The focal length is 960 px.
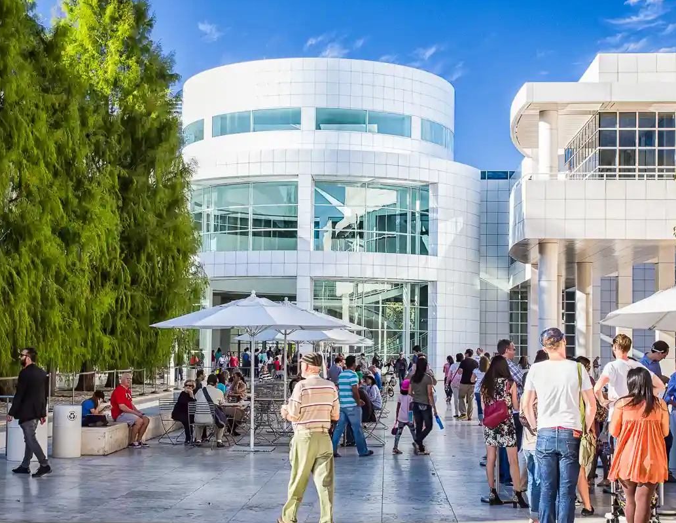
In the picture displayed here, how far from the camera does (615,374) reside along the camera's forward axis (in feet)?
31.7

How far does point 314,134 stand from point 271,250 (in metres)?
6.87

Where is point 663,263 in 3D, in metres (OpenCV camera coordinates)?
(11.65, 0.08, 34.02)

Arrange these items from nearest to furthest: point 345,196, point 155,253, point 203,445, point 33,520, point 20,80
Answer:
1. point 33,520
2. point 203,445
3. point 20,80
4. point 155,253
5. point 345,196

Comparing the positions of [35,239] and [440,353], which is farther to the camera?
[440,353]

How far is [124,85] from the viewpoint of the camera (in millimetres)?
30217

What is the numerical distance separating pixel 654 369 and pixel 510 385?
13.2 feet

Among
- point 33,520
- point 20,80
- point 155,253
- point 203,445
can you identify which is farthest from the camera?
point 155,253

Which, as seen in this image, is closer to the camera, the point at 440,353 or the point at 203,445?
the point at 203,445

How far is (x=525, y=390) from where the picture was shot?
26.7 ft

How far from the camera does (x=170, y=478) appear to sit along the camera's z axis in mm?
13018

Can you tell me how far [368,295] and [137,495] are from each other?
41.4 m

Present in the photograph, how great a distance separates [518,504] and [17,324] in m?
15.0

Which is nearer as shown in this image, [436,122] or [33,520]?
[33,520]

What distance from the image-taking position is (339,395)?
15.8 metres

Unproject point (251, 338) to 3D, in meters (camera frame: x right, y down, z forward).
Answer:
(-1.72, 1.54, 19.10)

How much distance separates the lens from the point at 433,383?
630 inches

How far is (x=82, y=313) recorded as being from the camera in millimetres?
25913

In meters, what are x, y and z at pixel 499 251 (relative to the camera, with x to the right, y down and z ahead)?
(9.97, -0.59, 58.76)

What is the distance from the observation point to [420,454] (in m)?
16.3

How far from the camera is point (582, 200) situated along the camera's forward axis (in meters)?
31.7

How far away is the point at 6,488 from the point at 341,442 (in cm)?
772

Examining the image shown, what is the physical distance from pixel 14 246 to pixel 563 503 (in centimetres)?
1773
